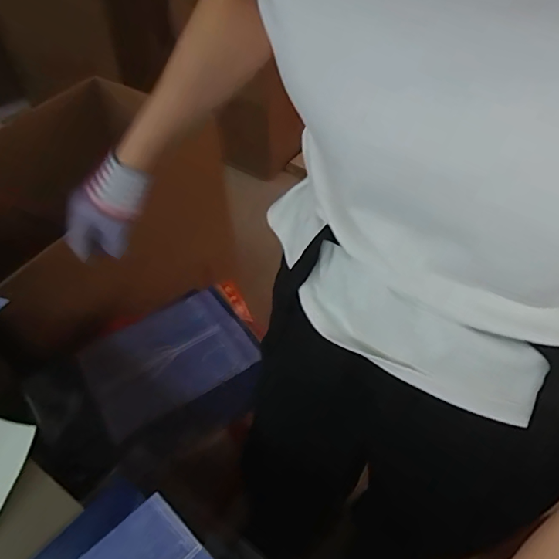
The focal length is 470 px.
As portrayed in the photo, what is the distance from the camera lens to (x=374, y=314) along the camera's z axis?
13.93 inches

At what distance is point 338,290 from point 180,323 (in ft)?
1.91

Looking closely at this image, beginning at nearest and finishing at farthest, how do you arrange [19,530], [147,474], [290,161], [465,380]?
[465,380], [19,530], [147,474], [290,161]

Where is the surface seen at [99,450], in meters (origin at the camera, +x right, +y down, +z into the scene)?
(-0.287, 0.272, 0.746)

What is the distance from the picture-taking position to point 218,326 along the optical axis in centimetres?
89.5

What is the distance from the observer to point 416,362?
1.126 feet

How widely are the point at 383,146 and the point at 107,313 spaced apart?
881mm

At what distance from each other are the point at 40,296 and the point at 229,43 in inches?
24.04

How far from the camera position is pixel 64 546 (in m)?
0.42

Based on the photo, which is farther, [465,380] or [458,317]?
[465,380]

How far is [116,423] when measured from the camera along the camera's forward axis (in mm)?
780

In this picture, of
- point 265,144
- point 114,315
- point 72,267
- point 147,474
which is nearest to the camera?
point 147,474

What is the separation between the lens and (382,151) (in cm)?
23.8

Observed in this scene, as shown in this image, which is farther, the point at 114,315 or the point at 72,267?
the point at 114,315

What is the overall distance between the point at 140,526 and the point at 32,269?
54.1cm

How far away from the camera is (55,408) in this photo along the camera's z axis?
78.3cm

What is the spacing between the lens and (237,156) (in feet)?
6.09

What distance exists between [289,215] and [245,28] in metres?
0.17

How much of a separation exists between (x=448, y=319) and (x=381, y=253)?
0.06 m

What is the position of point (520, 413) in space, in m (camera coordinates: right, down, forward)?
(0.168, 0.094, 0.328)

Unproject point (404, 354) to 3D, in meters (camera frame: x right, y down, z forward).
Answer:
(0.092, 0.055, 0.346)

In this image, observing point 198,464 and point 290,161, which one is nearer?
point 198,464

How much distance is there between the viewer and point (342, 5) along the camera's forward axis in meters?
0.20
